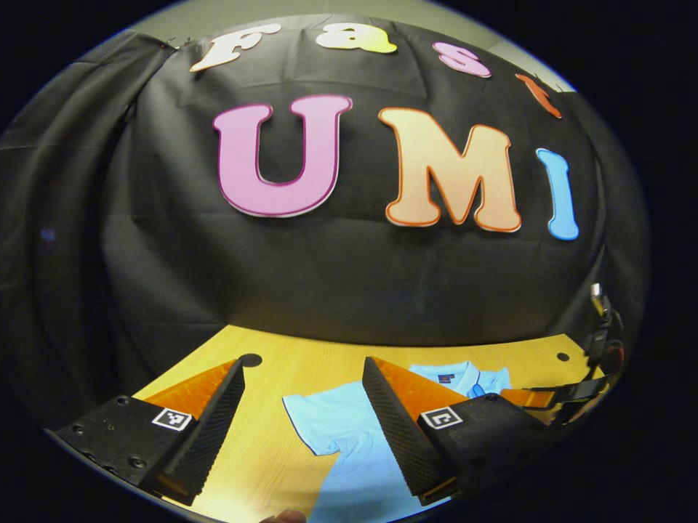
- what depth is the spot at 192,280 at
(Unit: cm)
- 47.5 centimetres
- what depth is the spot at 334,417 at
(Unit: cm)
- 28.8 centimetres
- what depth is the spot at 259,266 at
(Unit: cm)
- 46.7 centimetres
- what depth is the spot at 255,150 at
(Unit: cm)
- 40.2 centimetres
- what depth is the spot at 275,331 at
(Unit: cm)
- 52.2 centimetres
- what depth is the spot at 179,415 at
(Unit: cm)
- 5.3 centimetres
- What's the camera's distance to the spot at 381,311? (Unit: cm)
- 49.7 centimetres
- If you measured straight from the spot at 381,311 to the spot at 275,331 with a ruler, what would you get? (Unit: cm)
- 26.0 centimetres
